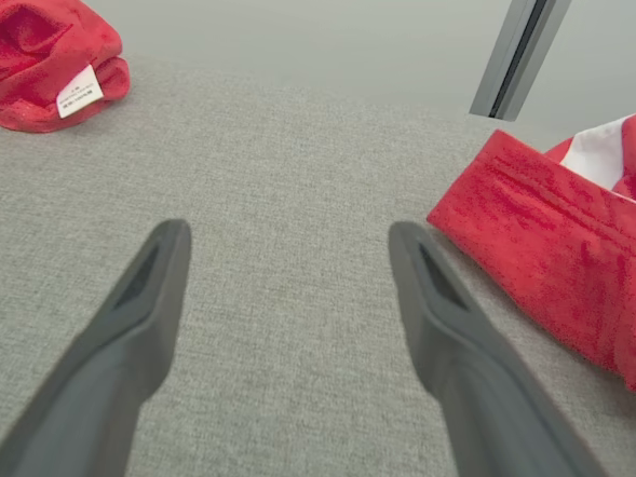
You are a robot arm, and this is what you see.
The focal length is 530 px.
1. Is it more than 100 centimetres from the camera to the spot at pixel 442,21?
No.
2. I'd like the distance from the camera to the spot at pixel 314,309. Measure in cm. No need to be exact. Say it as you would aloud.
Twenty-two centimetres.
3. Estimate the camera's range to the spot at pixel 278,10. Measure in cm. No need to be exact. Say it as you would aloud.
Sixty-six centimetres.
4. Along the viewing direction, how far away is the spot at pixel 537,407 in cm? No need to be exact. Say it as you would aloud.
Seven centimetres.
